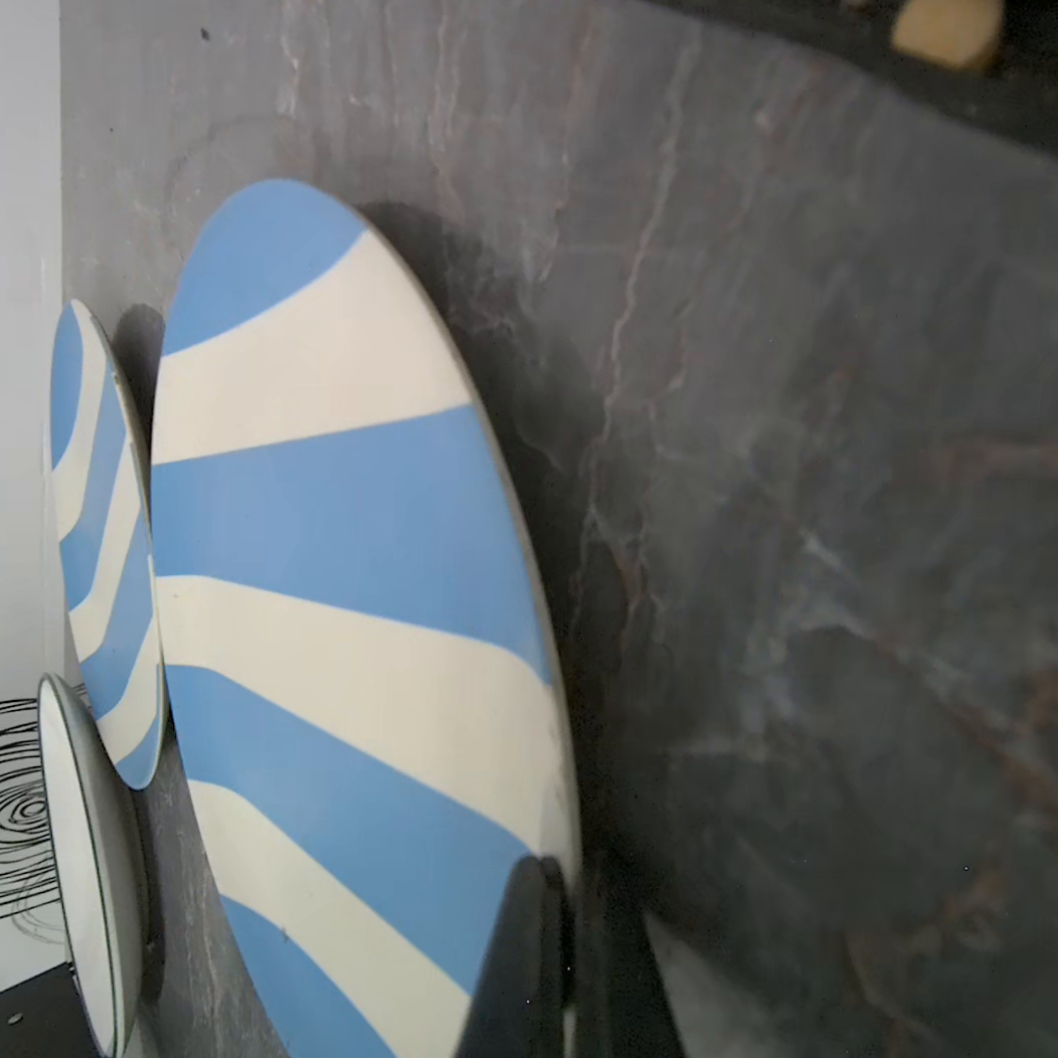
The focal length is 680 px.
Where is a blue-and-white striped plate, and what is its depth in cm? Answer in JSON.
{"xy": [100, 477], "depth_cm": 30.5}
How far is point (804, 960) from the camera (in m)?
0.080
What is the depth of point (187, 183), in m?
0.206
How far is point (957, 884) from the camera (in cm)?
6.7
